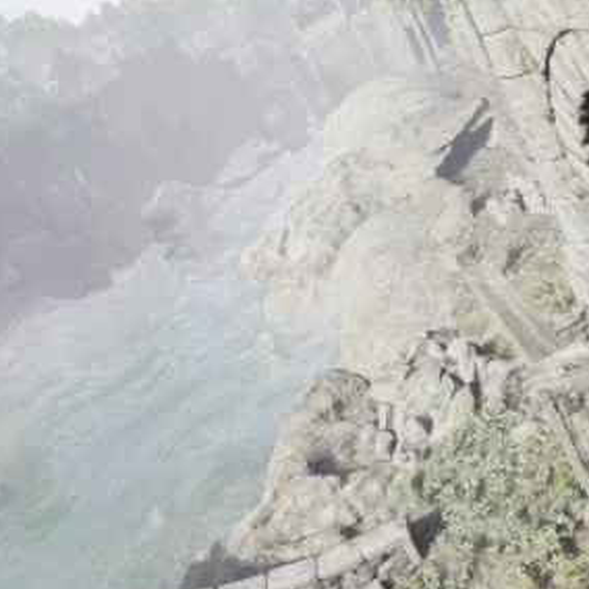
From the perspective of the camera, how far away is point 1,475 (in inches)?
951

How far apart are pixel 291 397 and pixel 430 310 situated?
7104mm

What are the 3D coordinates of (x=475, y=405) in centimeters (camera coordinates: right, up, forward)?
(310, -181, 1133)

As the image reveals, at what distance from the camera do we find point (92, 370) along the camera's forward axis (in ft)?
103

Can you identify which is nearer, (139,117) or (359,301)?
(359,301)

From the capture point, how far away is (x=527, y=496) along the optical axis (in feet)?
29.2

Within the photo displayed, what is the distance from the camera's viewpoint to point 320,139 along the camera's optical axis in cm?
5135

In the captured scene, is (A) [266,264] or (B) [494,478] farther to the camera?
(A) [266,264]

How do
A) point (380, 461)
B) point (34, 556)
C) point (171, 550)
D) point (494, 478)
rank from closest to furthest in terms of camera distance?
point (494, 478), point (380, 461), point (171, 550), point (34, 556)

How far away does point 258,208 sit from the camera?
43784mm

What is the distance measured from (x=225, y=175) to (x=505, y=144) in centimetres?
3808

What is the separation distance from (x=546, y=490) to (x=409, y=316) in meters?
6.25

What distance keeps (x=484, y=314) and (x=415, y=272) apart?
3.60 m

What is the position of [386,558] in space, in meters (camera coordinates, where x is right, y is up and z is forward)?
(1.36, -3.56, 9.87)

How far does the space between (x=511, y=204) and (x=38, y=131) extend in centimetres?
5107

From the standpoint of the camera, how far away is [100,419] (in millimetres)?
26109

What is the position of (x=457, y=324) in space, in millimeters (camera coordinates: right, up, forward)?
(3364, -559, 13499)

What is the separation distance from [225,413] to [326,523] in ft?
32.9

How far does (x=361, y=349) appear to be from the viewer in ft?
48.6

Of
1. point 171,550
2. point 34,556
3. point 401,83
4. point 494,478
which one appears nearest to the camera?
point 494,478

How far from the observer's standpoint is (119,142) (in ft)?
236

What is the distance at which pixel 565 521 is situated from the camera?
8.22m

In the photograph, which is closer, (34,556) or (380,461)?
(380,461)
